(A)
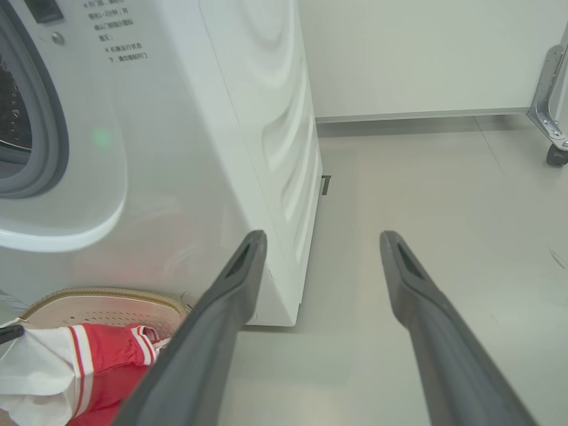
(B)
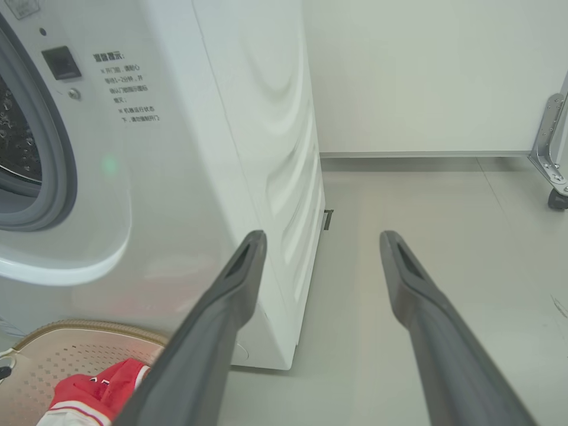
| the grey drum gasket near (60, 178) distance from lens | 289 mm |
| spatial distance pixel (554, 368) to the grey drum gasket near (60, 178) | 673 mm |
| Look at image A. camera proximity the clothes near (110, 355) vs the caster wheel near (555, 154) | the clothes |
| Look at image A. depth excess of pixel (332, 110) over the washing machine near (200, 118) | 658 mm |
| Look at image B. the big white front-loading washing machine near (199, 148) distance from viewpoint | 222 mm |
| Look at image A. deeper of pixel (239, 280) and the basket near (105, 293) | the basket near (105, 293) |
